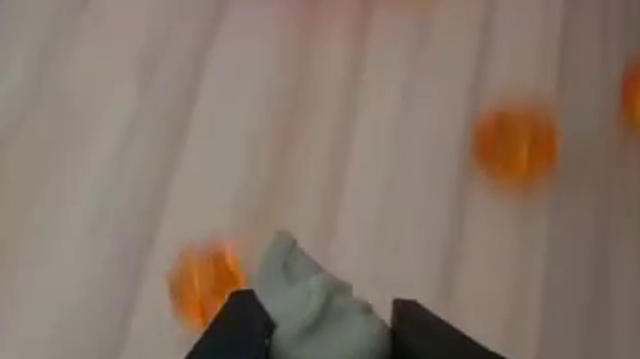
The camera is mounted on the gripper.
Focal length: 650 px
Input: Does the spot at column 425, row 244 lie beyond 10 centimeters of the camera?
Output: Yes.
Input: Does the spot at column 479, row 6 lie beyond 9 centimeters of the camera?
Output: Yes.
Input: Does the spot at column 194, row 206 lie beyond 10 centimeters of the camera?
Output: Yes.
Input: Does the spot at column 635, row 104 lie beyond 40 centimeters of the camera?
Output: No.
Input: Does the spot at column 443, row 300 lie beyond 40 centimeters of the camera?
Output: No.
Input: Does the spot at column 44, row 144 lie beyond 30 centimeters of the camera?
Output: No.
